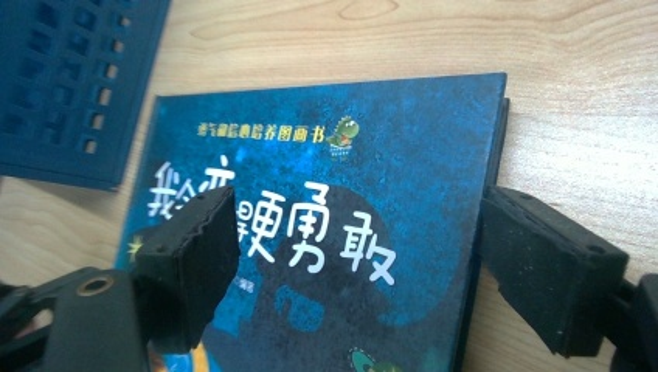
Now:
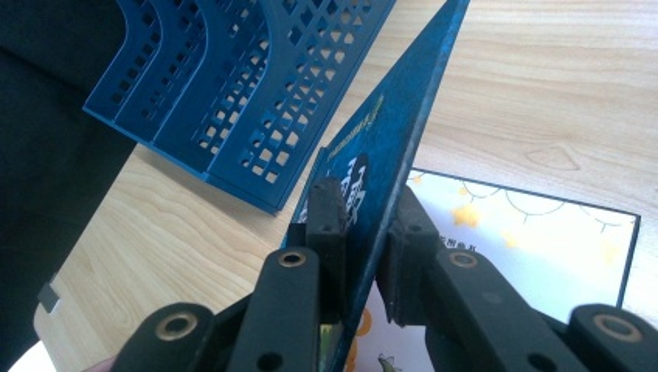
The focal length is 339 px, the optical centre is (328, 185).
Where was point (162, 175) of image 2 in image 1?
[27, 186]
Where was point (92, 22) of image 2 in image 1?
out of view
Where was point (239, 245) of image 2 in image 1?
[92, 237]
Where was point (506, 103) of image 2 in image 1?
out of view
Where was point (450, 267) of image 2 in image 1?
on the gripper
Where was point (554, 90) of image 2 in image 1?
out of view
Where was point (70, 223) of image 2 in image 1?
hidden
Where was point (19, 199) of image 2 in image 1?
out of view
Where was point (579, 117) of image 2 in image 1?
out of view
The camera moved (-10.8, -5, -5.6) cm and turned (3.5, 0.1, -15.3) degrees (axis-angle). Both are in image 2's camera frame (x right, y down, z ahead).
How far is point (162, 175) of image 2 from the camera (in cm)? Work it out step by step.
In image 1: (27, 186)
Lens distortion: small
With the camera's turn undone = (27, 186) rotated by (-3.5, -0.1, 15.3) degrees = (35, 127)
Disparity in x = 35 - 162 = -127 px
Pixels from centre = 35 - 328 = -293 px
Depth = (focal length · move right - pixels from centre · move ahead) / disparity = (339 · (-10.8) - (-293) · (-5.6)) / (-127) = (-3661.2 - 1640.8) / (-127) = -5302 / (-127) = 41.7 cm
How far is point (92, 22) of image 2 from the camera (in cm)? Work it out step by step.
In image 1: out of view, so can't triangulate
Estimated depth ≈ 94.0 cm
